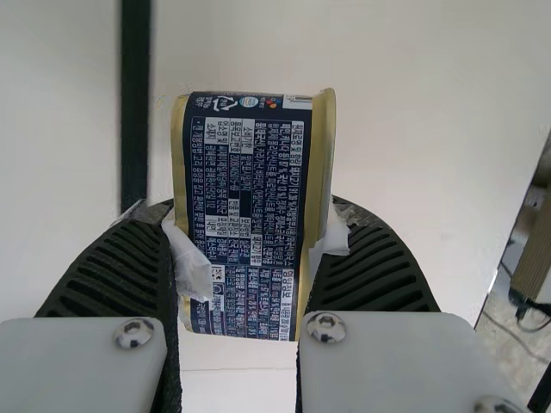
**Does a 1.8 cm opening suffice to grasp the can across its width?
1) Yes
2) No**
2)

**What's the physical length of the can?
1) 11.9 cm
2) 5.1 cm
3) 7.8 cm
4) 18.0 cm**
3)

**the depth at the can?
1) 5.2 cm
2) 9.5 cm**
2)

